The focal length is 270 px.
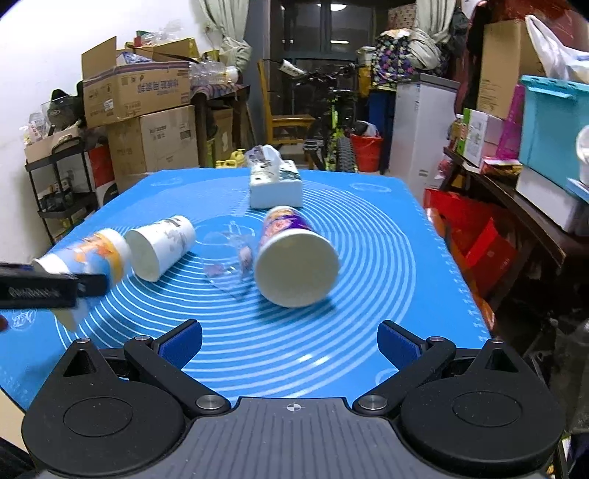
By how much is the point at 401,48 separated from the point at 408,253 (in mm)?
2043

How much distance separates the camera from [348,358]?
8.92 inches

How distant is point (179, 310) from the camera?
0.894 feet

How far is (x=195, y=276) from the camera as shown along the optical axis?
32.0 cm

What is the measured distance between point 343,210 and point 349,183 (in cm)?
15.4

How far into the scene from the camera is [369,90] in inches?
78.52

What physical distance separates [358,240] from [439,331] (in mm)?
185

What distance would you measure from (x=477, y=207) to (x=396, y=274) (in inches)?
33.27

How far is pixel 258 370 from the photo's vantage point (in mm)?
217

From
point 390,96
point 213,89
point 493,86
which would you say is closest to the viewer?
point 493,86

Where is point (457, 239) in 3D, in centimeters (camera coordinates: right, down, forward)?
(63.7, -7.6, 93.1)

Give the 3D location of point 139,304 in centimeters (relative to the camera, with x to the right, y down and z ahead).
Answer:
(-17.5, 5.2, 27.6)

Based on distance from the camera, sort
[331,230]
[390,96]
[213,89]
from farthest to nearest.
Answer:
[390,96], [213,89], [331,230]

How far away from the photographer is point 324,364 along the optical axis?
222mm

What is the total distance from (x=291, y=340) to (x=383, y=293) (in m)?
0.12

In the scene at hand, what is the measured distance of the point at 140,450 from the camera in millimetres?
37

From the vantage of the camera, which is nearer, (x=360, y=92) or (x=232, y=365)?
(x=232, y=365)

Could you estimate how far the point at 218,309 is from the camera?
0.28m

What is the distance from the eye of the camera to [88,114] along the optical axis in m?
0.81

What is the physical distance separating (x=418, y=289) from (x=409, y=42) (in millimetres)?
2020

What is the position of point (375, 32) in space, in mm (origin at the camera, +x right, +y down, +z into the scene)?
(934, -2575, 2239)

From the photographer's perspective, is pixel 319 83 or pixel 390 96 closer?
pixel 319 83

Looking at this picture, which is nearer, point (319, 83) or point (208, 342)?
point (208, 342)
